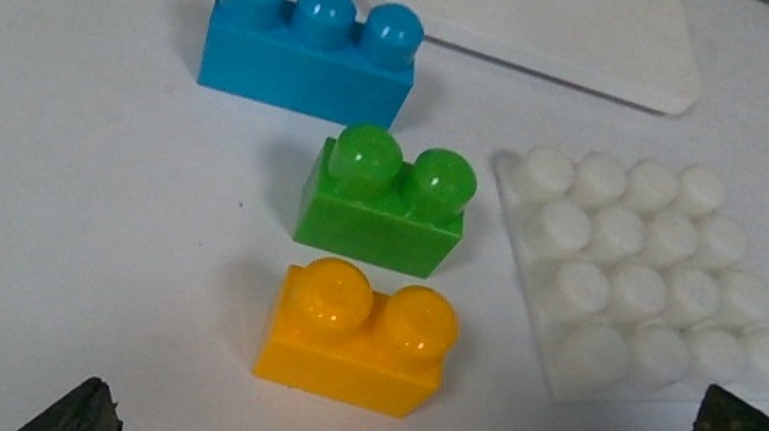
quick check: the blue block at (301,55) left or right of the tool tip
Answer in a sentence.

To reach the blue block at (301,55), the hand has to go left.

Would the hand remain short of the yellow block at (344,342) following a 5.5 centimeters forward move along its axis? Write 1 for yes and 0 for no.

1

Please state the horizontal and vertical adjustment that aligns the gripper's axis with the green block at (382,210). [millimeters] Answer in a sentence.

To center the green block at (382,210) on the tool axis, the gripper moves 10 millimeters right and 50 millimeters down.

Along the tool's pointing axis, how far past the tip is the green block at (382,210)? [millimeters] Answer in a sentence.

The along-axis distance from the fingertips to the green block at (382,210) works out to 177 millimeters.

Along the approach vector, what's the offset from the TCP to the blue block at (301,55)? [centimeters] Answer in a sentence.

The forward distance from the fingertips along the approach axis to the blue block at (301,55) is 23.9 centimeters.

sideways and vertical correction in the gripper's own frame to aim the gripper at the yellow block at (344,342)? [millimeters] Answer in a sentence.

The sideways and vertical offset from the gripper's axis to the yellow block at (344,342) is 6 millimeters left and 73 millimeters down.

